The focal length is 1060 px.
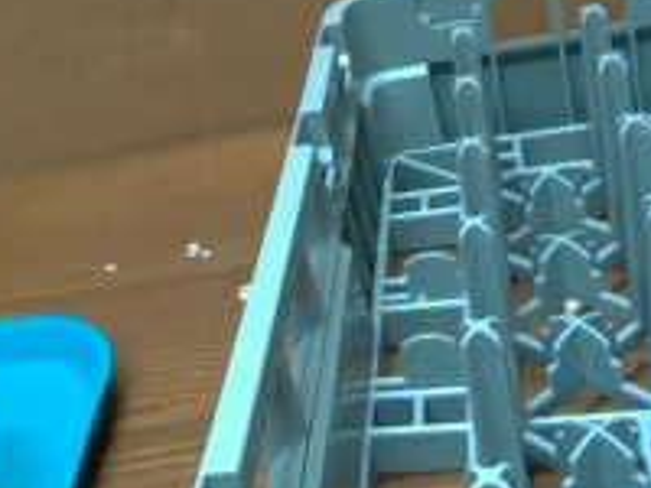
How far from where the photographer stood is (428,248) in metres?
0.481

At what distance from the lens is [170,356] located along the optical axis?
0.459 m

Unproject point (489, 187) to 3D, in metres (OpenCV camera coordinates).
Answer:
(0.065, -0.024, 0.435)

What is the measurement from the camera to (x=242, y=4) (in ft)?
1.996

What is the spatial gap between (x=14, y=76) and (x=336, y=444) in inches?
16.19

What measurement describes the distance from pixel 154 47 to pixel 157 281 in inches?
7.06

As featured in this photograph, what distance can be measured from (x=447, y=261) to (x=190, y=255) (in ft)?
0.478

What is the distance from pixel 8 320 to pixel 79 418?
3.44 inches

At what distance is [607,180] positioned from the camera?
465mm

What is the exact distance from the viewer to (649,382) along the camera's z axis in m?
0.383

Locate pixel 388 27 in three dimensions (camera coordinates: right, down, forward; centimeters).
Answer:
(2.9, -10.4, 50.4)

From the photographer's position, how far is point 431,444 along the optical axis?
1.185ft

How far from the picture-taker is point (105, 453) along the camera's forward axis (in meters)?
0.411

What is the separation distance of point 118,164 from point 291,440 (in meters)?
0.395

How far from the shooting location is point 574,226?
1.468ft

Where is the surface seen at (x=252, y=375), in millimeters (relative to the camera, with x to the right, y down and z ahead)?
(-19, 32, 263)

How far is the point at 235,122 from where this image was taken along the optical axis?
0.650 m

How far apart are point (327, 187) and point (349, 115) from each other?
0.270 feet
